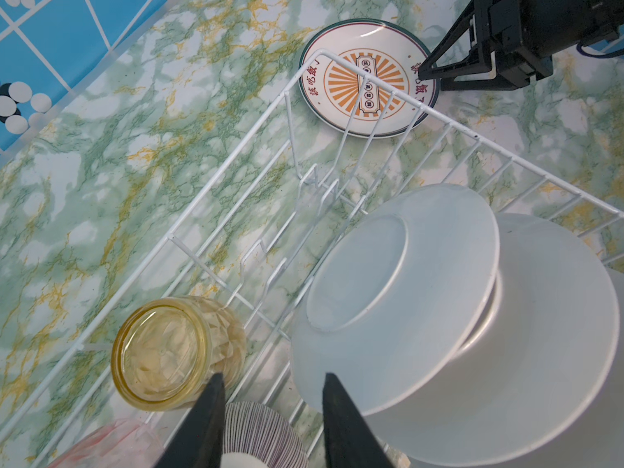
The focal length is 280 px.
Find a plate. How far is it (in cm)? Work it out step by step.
Position in the image: (505, 398)
Endpoints: (442, 464), (585, 244)
Span in the image = √((585 − 442)² + (464 − 244)²) = 262 px
Actual span ≈ 13.6 cm
Depth = focal length × actual span ÷ span in the image = 280 × 13.6 ÷ 262 = 14.5 cm
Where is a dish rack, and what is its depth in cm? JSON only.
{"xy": [329, 191], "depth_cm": 32.5}
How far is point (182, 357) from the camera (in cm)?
17.4
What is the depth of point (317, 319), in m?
0.197
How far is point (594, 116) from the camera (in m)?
0.354
